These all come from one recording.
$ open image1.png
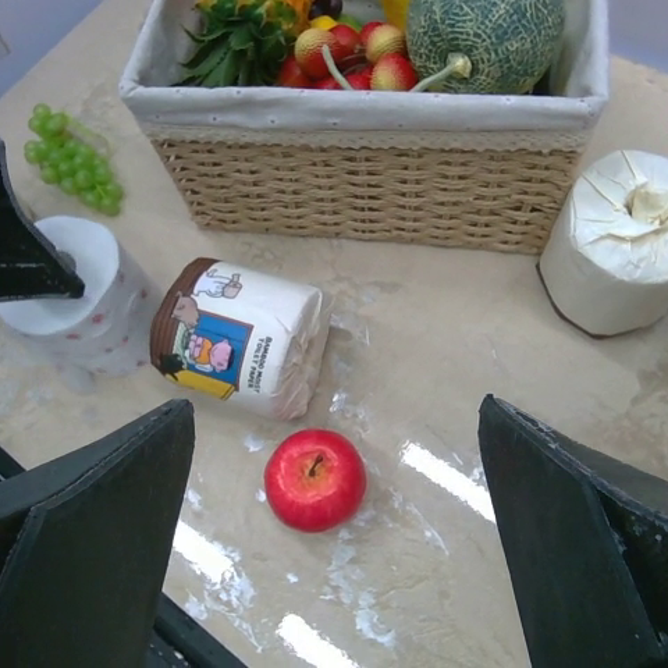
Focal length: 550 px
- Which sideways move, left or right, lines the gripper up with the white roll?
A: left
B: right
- B
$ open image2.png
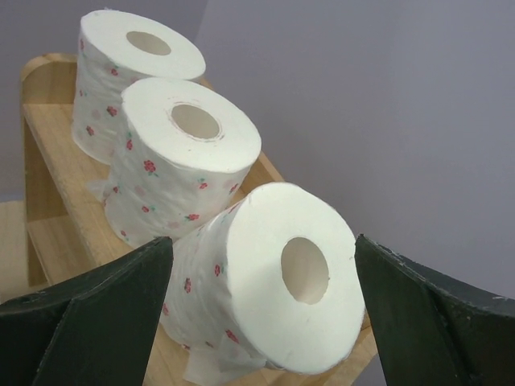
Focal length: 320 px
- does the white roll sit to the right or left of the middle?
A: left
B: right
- A
